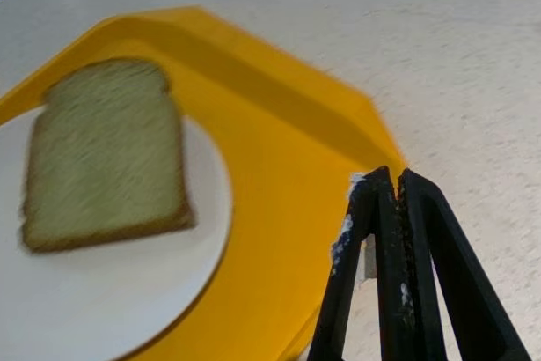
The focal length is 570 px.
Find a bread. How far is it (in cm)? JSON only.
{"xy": [106, 151], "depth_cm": 38.3}
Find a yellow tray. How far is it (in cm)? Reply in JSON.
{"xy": [272, 110], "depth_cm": 43.2}
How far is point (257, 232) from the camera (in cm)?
38.5
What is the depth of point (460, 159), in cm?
41.2
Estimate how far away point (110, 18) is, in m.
0.469
